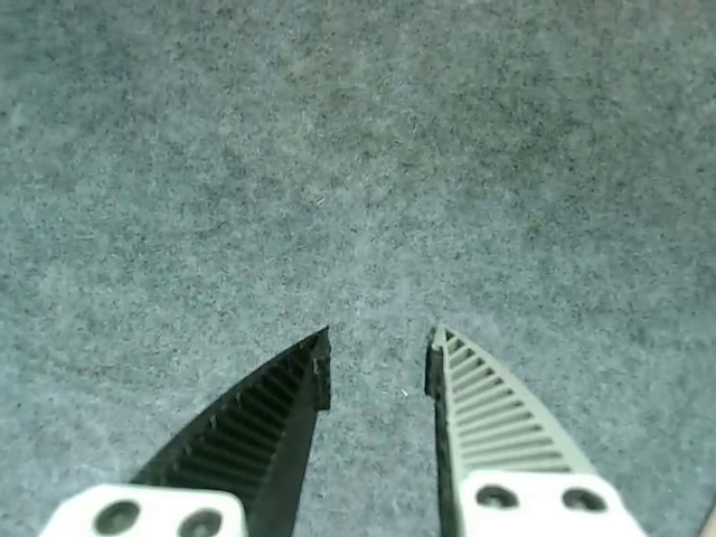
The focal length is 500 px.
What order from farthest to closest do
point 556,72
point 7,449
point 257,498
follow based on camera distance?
1. point 556,72
2. point 7,449
3. point 257,498

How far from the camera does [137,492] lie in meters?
0.07

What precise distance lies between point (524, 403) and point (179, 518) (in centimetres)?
6.4

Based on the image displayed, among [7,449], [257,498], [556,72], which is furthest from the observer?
[556,72]

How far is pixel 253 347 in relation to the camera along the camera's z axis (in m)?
0.17

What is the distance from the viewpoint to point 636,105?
0.619 ft

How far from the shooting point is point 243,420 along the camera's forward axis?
0.315ft

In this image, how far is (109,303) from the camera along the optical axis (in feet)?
0.56

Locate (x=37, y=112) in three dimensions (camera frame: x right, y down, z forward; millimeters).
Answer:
(-114, -55, 180)

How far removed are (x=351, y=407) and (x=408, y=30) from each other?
0.14 m

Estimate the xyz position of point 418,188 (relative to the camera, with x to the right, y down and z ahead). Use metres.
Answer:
(0.022, -0.028, 0.181)

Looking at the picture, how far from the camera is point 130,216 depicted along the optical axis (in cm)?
17.6

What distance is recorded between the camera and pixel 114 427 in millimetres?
167

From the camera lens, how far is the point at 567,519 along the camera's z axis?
70 millimetres

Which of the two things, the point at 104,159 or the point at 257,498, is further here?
the point at 104,159

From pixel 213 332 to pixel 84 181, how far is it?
0.07m

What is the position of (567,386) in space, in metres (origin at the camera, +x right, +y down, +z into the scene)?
(0.071, 0.040, 0.173)

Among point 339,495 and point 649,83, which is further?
point 649,83

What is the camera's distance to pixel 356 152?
0.597ft

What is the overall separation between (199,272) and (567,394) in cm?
13.3

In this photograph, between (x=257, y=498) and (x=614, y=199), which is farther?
(x=614, y=199)

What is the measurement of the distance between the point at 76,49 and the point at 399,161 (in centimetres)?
12.4

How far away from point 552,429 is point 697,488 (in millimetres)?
122
